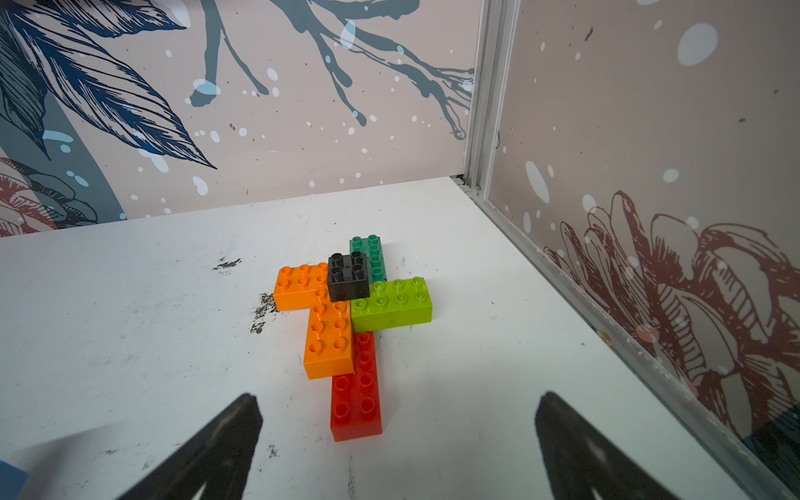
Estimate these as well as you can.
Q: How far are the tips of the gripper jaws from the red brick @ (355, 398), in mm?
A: 106 mm.
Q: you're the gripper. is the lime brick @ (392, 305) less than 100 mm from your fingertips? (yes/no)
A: No.
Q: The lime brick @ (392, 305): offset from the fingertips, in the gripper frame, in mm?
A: Left: 6 mm; down: 51 mm; forward: 118 mm.
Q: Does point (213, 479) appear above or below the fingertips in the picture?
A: Below.
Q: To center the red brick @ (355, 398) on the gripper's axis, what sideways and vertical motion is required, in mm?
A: Left: 30 mm; down: 80 mm.
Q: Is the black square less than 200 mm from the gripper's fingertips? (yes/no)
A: Yes.
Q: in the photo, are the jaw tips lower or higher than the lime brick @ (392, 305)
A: Lower.
